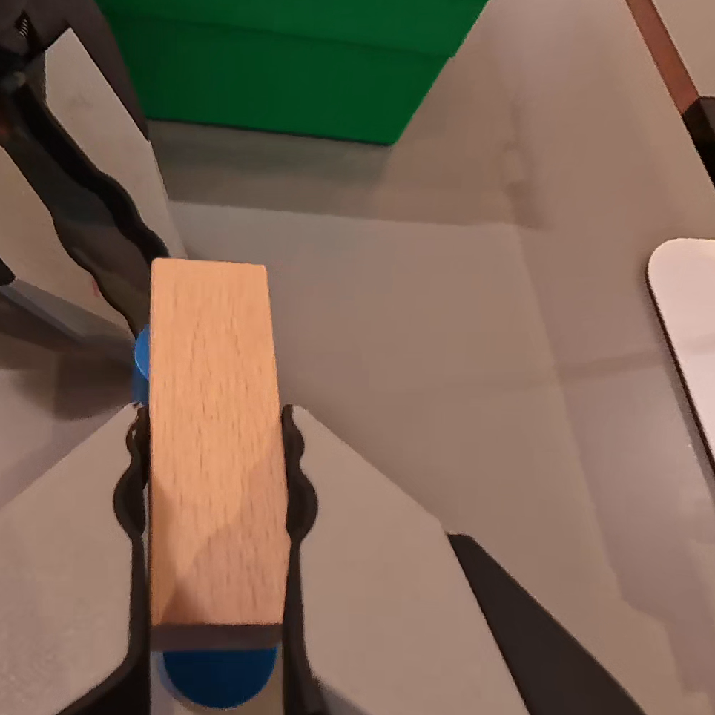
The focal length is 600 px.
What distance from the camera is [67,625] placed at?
66mm

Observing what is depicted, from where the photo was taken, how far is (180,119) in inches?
11.97

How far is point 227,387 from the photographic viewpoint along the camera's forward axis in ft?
0.434

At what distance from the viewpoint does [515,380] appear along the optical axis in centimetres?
29.4

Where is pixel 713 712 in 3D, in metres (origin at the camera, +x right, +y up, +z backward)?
(0.133, -0.137, -0.243)

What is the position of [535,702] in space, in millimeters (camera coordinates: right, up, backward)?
(20, -40, -69)

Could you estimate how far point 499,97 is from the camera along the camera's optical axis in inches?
15.46

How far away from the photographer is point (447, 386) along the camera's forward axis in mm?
280

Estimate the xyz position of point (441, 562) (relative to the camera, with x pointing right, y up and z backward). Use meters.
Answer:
(0.012, -0.031, -0.090)

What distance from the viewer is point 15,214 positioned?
0.179 m

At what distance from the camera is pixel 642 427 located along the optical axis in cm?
30.4

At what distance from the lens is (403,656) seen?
7.2 centimetres
